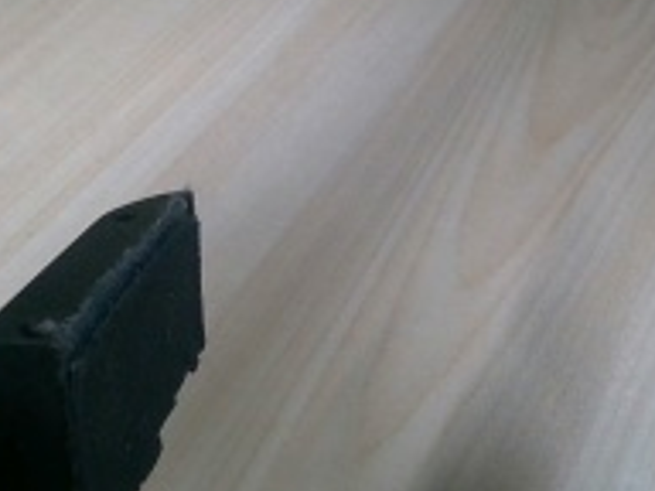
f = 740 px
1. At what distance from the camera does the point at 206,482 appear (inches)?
5.3 in.
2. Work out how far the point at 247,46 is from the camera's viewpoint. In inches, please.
7.2 in.
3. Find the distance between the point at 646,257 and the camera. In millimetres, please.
157 mm.
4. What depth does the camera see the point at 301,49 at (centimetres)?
18.3 cm.
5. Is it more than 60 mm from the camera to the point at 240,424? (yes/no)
Yes.
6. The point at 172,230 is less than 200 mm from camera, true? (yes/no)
Yes.
